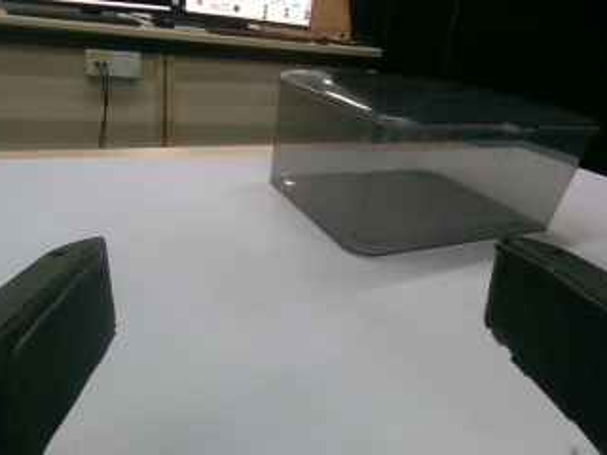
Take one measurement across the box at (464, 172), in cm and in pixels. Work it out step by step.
Real size ~ 25.3 cm
Edge pixels: (274, 155), (569, 182)
Apparent size = sqrt((569 - 274)**2 + (182 - 155)**2) = 296 px
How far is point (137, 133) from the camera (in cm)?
149.0
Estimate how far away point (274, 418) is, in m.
0.17
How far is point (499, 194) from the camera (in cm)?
31.9
